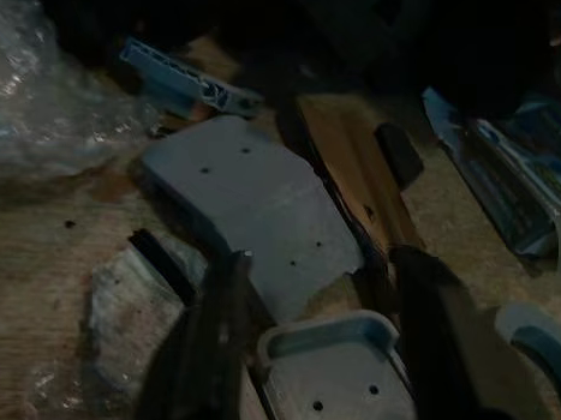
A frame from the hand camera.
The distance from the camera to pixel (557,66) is 24.1 cm.
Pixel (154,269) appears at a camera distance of 15.1 cm.
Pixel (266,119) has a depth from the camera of 21.5 cm.
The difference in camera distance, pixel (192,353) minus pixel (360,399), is -7.2 cm.
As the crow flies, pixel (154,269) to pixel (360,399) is 7.5 cm.
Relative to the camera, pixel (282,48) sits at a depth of 24.0 cm.
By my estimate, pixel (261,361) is 14.3 cm from the camera.
